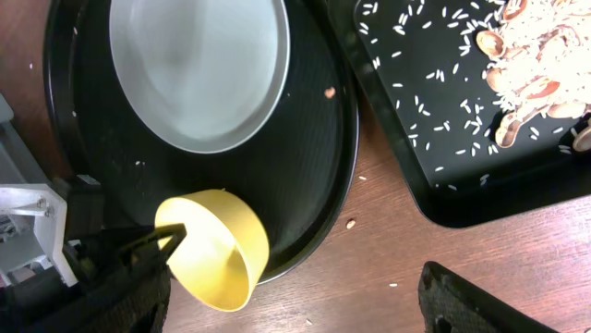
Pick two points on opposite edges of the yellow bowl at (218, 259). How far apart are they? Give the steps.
Actual size: about 12.0 cm
Edges: (199, 192), (236, 310)
Apparent size = sqrt((236 - 199)^2 + (310 - 192)^2) = 124 px
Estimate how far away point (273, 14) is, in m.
0.249
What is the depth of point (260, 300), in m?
0.341
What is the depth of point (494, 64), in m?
0.202
